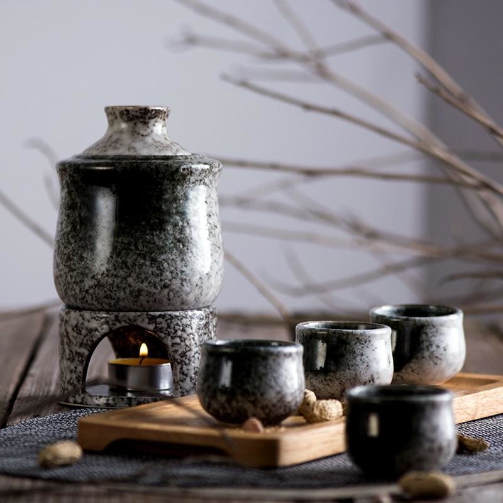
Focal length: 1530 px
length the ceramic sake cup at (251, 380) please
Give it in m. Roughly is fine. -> 0.05 metres
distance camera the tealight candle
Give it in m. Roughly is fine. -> 0.92 metres
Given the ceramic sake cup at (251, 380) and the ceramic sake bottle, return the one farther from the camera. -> The ceramic sake bottle
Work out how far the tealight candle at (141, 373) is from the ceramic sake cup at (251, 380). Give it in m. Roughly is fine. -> 0.17 metres
